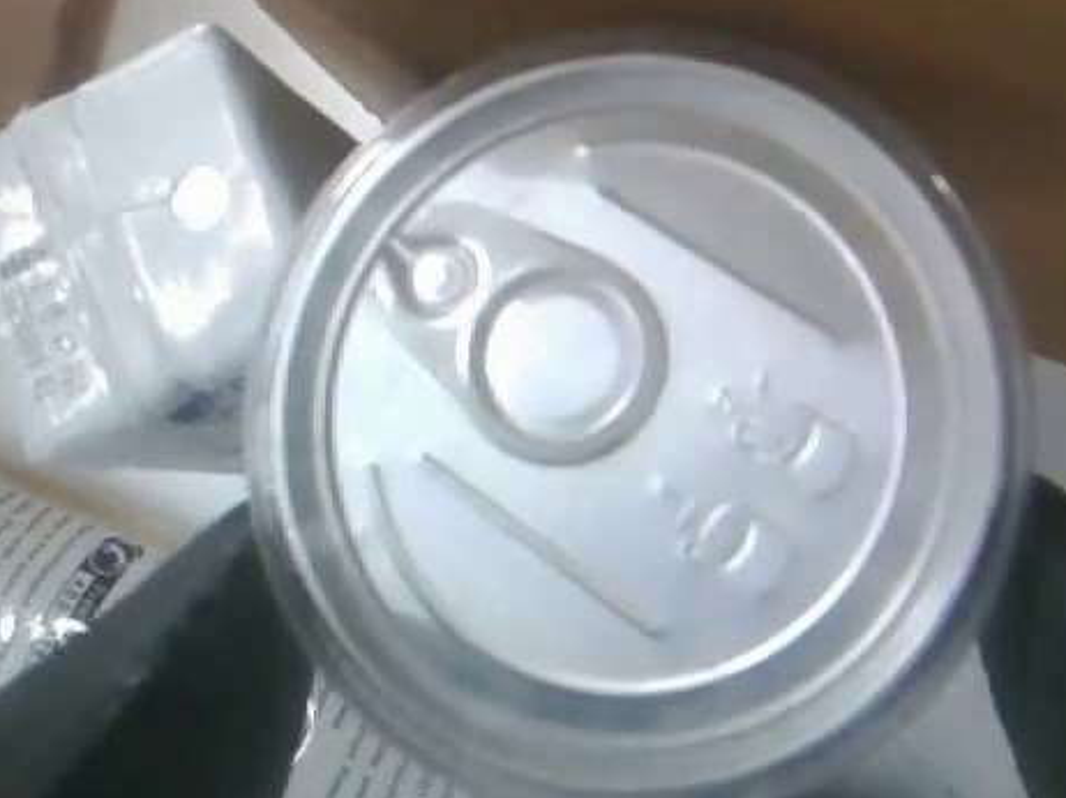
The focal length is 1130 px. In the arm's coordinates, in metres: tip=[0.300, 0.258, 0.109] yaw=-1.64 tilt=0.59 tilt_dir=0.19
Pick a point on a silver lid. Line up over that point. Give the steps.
Silver lid: pixel (637, 420)
Going straight down, the gripper lands at: (632, 595)
Gap right in the picture: about 0.004 m
Gap up in the picture: about 0.016 m
Picture right, in the arm's axes = (cos(yaw), sin(yaw)) = (cos(-1.64), sin(-1.64)) = (-0.069, -0.998)
Picture up, in the arm's axes = (-sin(yaw), cos(yaw)) = (0.998, -0.069)
Move = gap right * picture right + gap up * picture up = 0.004 * (-0.069, -0.998) + 0.016 * (0.998, -0.069) = (0.016, -0.005) m
Target = tip + move = (0.300, 0.258) + (0.016, -0.005) = (0.316, 0.253) m
Distance to move = sqrt(0.016^2 + (-0.005)^2) = 0.017 m
Lined up already (within 0.02 m)? 0.017 < 0.02, so yes
